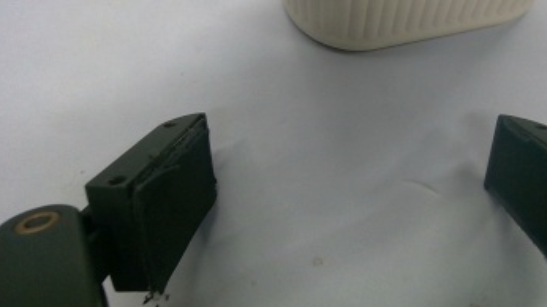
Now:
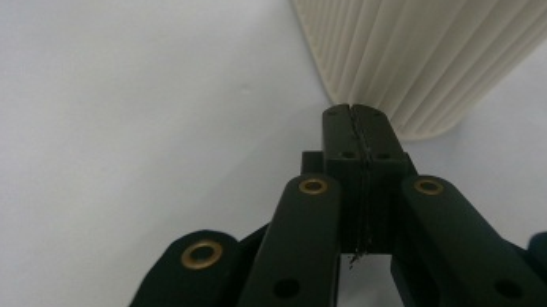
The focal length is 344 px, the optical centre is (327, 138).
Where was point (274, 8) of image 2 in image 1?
out of view
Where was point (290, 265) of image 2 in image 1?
on the gripper
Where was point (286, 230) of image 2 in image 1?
on the gripper
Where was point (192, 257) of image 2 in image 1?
on the gripper
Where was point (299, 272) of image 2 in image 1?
on the gripper
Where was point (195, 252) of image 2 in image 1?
on the gripper
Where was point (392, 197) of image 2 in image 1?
on the gripper
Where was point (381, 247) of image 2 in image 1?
on the gripper
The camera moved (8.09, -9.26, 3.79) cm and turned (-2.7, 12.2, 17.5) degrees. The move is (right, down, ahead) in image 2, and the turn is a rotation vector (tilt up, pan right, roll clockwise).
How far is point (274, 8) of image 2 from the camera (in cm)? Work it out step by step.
Match in image 1: out of view, so can't triangulate
Estimated depth ≈ 13.4 cm
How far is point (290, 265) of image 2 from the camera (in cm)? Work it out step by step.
Match in image 1: it moves with the camera, so can't triangulate
Estimated depth ≈ 5.4 cm
